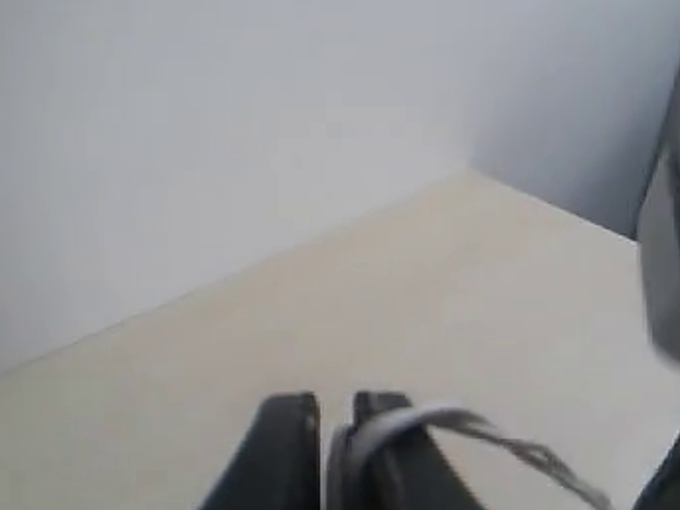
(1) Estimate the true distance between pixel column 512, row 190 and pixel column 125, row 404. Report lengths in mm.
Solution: 554 mm
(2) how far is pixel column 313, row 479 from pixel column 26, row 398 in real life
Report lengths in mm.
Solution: 663 mm
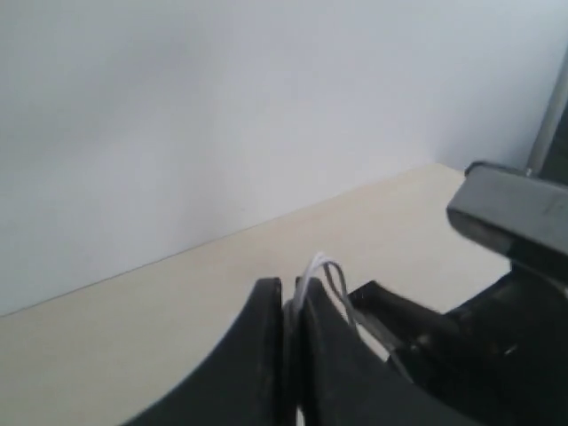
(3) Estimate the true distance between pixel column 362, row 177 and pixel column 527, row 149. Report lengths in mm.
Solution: 716 mm
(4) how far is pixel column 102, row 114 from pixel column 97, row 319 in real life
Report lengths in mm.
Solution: 263 mm
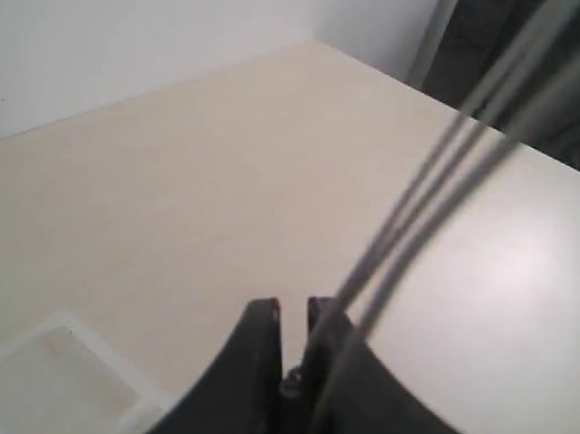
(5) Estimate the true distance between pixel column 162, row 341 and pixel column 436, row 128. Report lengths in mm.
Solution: 521 mm
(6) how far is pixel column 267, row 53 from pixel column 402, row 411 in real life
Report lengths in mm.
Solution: 810 mm
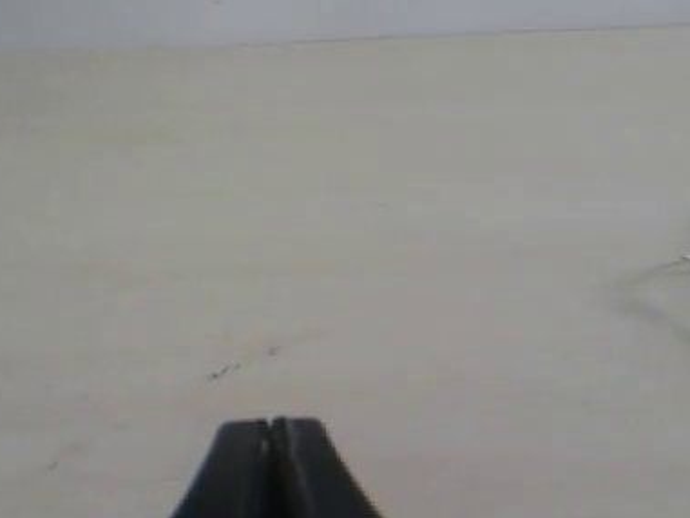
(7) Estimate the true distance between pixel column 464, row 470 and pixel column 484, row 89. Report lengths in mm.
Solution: 331 mm
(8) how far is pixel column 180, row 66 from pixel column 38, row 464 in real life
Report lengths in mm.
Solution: 375 mm
